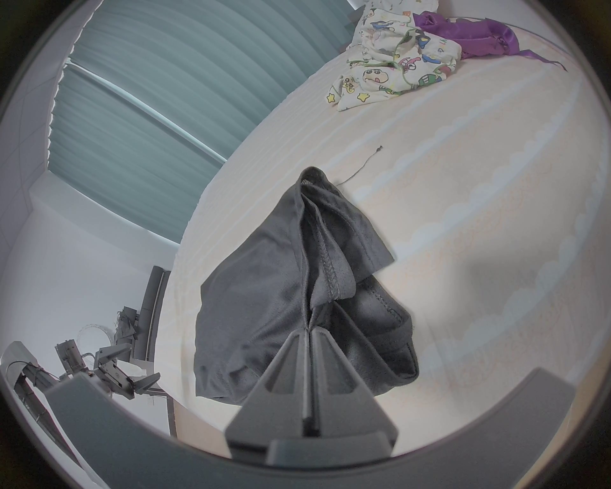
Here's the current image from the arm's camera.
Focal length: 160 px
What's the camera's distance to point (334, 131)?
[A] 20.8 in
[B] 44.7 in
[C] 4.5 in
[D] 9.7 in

[D]

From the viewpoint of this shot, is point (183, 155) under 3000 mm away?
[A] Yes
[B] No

[A]

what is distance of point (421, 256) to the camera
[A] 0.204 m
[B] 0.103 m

[B]

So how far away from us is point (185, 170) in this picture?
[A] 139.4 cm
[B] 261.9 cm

[A]

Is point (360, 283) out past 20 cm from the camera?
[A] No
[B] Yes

[A]

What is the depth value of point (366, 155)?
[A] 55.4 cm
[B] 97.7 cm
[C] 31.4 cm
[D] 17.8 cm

[D]

